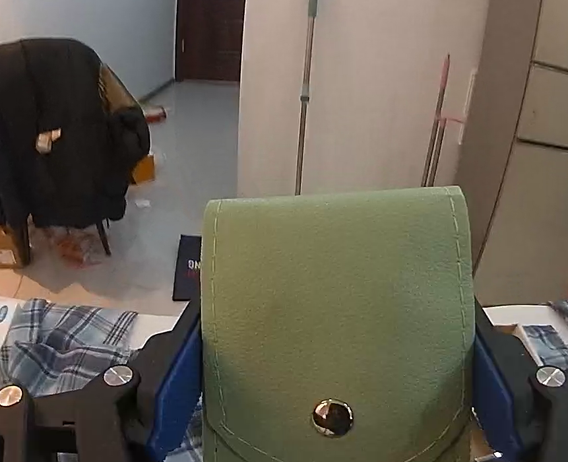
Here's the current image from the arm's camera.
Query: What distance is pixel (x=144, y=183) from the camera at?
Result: 220 centimetres
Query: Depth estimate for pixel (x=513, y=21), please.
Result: 104 centimetres
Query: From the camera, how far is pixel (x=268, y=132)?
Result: 164 centimetres
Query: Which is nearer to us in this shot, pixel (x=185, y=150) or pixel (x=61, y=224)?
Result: pixel (x=61, y=224)
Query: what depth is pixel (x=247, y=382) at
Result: 10 centimetres
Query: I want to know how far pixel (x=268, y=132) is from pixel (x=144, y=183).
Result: 93 centimetres
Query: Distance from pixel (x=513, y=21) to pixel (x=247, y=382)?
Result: 141 centimetres
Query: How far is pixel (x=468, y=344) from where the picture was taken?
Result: 9 centimetres
